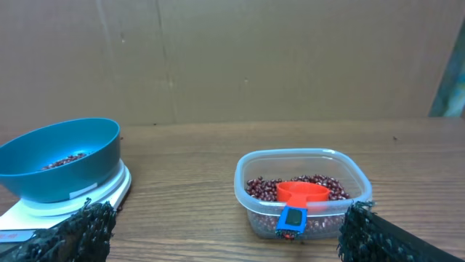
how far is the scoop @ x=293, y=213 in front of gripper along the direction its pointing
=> In the gripper's forward direction, the gap from the tips to the scoop @ x=293, y=213 measures 9.2 cm.
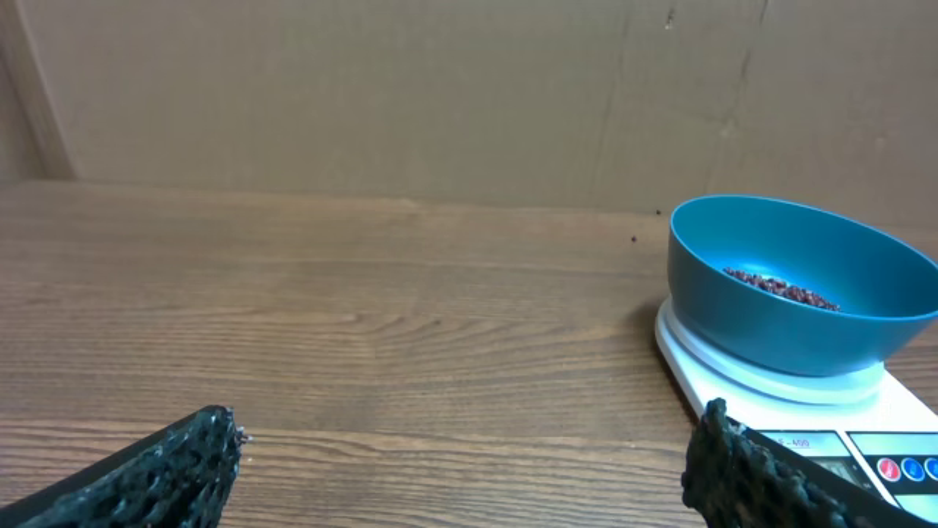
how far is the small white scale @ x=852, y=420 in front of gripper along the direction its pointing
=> In the gripper's forward direction, the gap from the tips to the small white scale measures 15.2 cm.
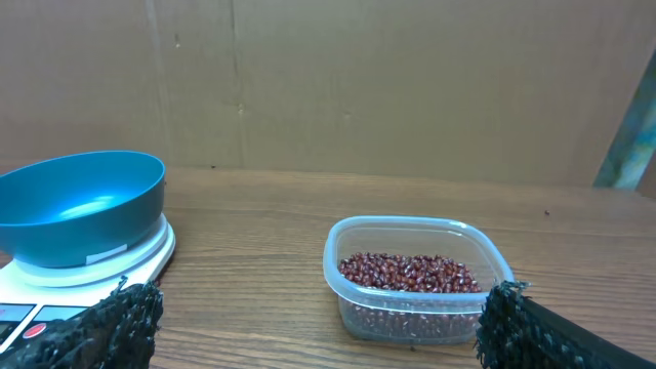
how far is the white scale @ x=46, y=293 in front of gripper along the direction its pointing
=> In the gripper's forward direction, the gap from the tips to the white scale measures 16.3 cm.
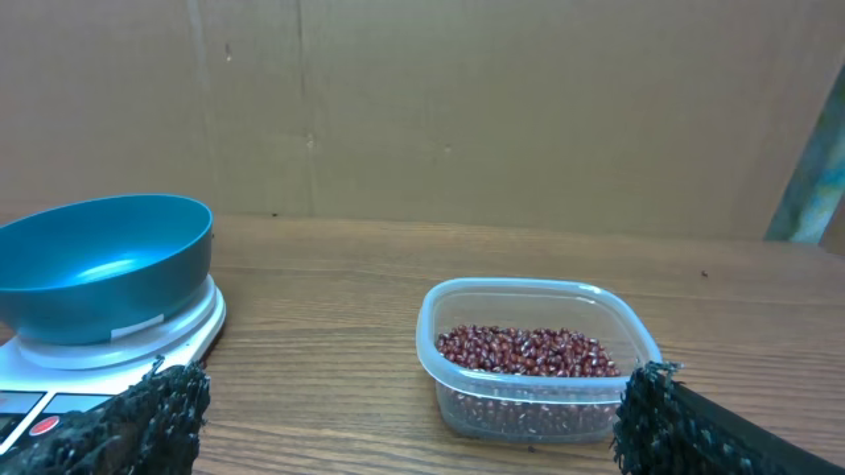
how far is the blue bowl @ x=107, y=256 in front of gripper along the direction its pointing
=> In the gripper's forward direction, the gap from the tips to the blue bowl measures 28.4 cm.
